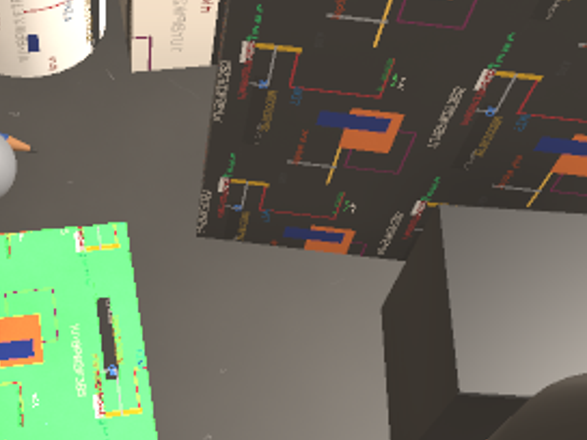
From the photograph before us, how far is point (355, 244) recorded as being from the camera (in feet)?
1.64

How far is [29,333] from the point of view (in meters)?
0.44

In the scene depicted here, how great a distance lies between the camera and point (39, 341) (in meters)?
0.44

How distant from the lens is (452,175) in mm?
445

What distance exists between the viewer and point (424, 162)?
0.44m

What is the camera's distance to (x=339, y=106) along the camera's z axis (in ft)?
1.33

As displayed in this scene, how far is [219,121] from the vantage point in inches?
16.44
